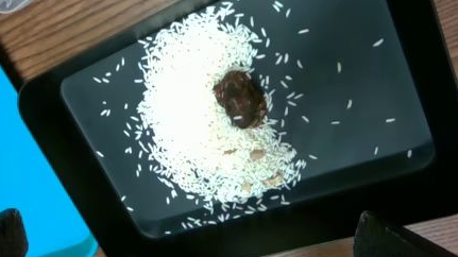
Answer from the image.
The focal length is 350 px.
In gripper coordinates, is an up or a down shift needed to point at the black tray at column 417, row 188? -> down
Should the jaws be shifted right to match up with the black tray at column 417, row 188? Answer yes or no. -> yes
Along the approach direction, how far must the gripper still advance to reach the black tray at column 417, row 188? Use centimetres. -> 12.1 cm
